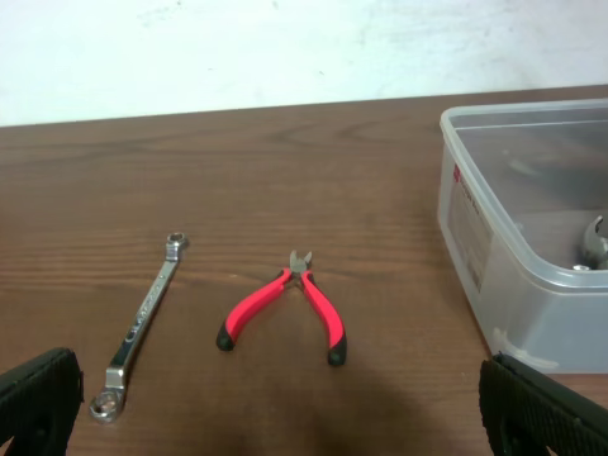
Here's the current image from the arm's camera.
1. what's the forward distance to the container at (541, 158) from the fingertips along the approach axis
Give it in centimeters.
25.2 cm
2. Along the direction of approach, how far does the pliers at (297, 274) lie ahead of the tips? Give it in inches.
8.1 in
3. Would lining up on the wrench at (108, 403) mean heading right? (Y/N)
N
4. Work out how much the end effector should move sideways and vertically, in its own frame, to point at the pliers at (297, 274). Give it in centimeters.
right 1.2 cm; down 10.3 cm
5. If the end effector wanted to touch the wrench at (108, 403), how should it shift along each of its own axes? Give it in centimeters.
left 10.8 cm; down 13.9 cm; forward 11.1 cm
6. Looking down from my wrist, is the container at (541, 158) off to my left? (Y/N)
N
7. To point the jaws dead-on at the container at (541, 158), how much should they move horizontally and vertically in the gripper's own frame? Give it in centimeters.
right 21.1 cm; down 2.2 cm
